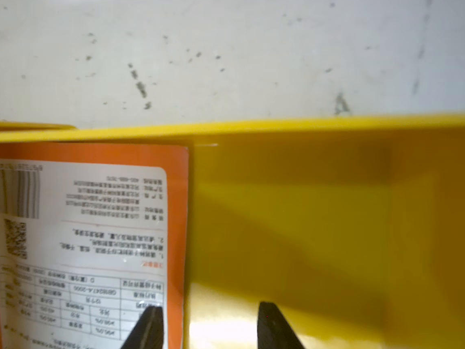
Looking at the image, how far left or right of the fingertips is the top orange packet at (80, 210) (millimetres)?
58 millimetres to the left

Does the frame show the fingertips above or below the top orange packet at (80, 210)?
below

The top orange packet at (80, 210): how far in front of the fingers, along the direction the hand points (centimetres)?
3.7 centimetres

